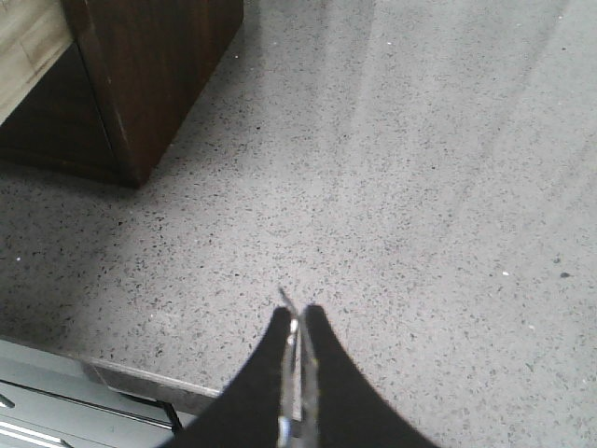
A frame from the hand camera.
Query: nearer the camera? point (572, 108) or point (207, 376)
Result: point (207, 376)
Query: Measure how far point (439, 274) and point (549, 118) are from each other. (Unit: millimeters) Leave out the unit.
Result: 220
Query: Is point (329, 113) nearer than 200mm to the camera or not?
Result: Nope
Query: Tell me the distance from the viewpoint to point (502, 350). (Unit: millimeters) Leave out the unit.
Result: 275
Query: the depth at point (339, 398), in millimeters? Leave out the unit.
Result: 75
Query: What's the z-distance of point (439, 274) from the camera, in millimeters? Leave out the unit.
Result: 306
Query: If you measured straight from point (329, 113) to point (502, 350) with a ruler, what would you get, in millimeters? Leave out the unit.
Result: 236
